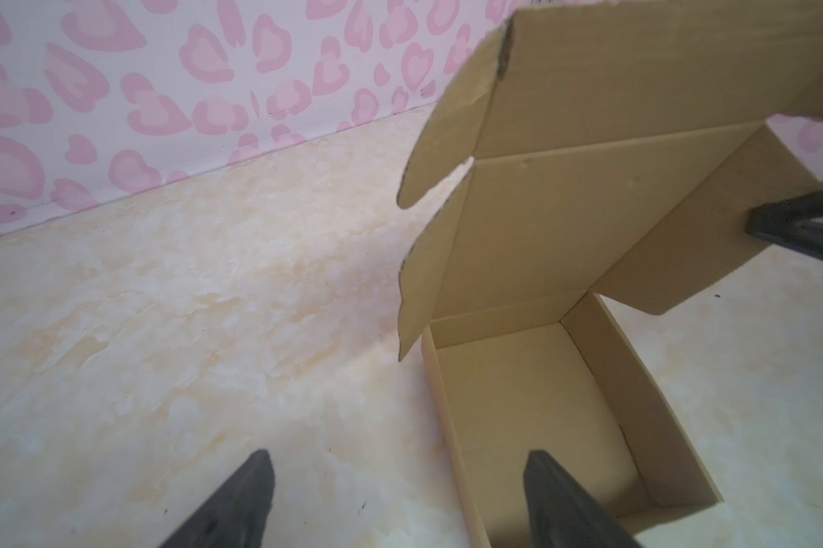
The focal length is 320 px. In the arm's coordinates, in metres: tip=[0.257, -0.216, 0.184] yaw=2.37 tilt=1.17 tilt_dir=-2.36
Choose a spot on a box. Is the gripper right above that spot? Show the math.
Box: at (536, 396)
Where the gripper would land: (389, 530)
Error right in the image ≈ 0.129 m
Error up in the image ≈ 0.089 m
Image right, in the arm's axes = (cos(yaw), sin(yaw)) = (cos(2.37), sin(2.37)) = (-0.717, 0.697)
Image up, in the arm's axes = (-sin(yaw), cos(yaw)) = (-0.697, -0.717)
Move = error right · image right + error up · image up = 0.129 · (-0.717, 0.697) + 0.089 · (-0.697, -0.717) = (-0.155, 0.026) m
Target = tip + move = (0.257, -0.216) + (-0.155, 0.026) = (0.102, -0.190) m
Length of the move = √((-0.155)² + 0.026²) = 0.157 m
Lined up (within 0.02 m)? 0.157 ≥ 0.02, so no
